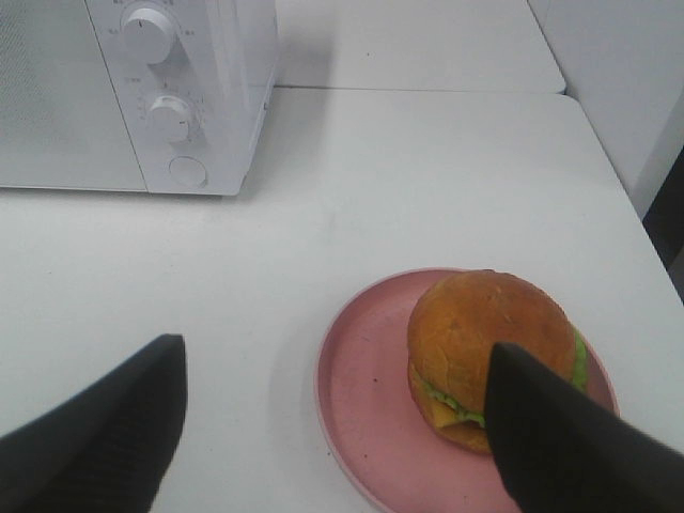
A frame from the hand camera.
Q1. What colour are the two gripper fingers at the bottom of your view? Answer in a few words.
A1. Black

Q2. Nearer to camera: the surface at 541,179, or the surface at 342,107?
A2. The surface at 541,179

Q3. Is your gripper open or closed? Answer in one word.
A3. Open

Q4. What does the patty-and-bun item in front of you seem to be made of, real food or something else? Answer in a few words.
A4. Looks like bread with fillings

Q5. Please give distance of the surface at 541,179 from the pink plate at 363,418. (Unit: centimeters)
A5. 33.7 cm

Q6. How far does the camera sit from the pink plate at 363,418 (centimeters)?
A6. 37.7 cm

Q7. Of the two, the surface at 578,182 and the surface at 189,442, which is closest to the camera?
A7. The surface at 189,442

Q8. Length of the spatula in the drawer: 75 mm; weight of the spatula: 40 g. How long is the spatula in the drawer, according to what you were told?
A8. The spatula in the drawer is 75 mm long.

